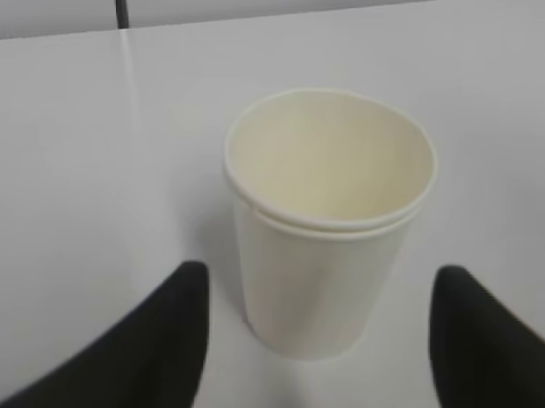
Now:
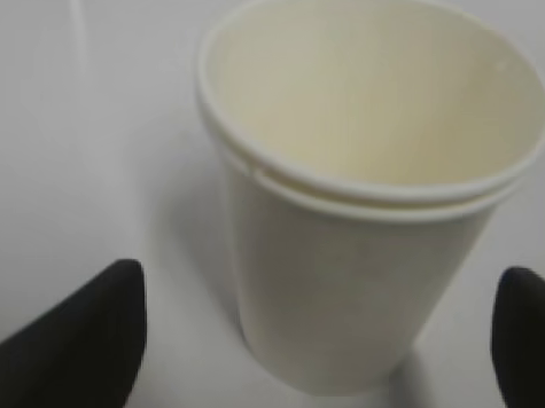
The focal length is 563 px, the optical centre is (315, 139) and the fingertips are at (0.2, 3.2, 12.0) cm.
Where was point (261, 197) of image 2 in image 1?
[258, 225]
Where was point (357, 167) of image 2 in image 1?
[328, 204]
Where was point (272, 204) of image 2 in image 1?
[265, 229]
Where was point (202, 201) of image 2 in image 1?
[221, 223]
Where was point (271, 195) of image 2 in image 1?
[263, 223]
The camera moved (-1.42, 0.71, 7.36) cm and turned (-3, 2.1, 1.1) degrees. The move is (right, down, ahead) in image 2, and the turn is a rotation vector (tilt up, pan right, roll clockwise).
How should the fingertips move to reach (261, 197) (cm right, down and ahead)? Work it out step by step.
Match in image 1: (258, 225)
Lens distortion: small
With the camera's turn undone = (258, 225) rotated by (3, -2.1, -1.1) degrees = (239, 197)
Disparity in x = 239 - 261 = -22 px
Pixels from centre = 239 - 315 = -76 px
Depth = (focal length × move right - pixels from centre × move ahead) / disparity = (563 × (-1.42) - (-76) × 7.36) / (-22) = (-799.46 - (-559.36)) / (-22) = -240.1 / (-22) = 10.9 cm
Right of the camera = (x - centre x) × depth / focal length = (261 - 315) × 10.9 / 563 = -1.0 cm
Down from the camera = (y - centre y) × depth / focal length = (197 - 139) × 10.9 / 563 = 1.1 cm
Offset = (right, down, depth) - fingertips = (-1.0, 1.1, 10.9) - (0.2, 3.2, 12.0) = (-1.2, -2.1, -1.1) cm
Is that point where the fingertips would close? no
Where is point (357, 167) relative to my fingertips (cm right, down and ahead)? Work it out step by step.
Match in image 1: (328, 204)
Lens distortion: small
With the camera's turn undone = (328, 204) rotated by (3, -2.1, -1.1) degrees = (308, 174)
Disparity in x = 308 - 357 = -49 px
Pixels from centre = 308 - 315 = -7 px
Depth = (focal length × move right - pixels from centre × move ahead) / disparity = (563 × (-1.42) - (-7) × 7.36) / (-49) = (-799.46 - (-51.52)) / (-49) = -747.94 / (-49) = 15.3 cm
Right of the camera = (x - centre x) × depth / focal length = (357 - 315) × 15.3 / 563 = 1.1 cm
Down from the camera = (y - centre y) × depth / focal length = (167 - 139) × 15.3 / 563 = 0.8 cm
Offset = (right, down, depth) - fingertips = (1.1, 0.8, 15.3) - (0.2, 3.2, 12.0) = (0.9, -2.4, 3.3) cm
Is that point where the fingertips would close? no
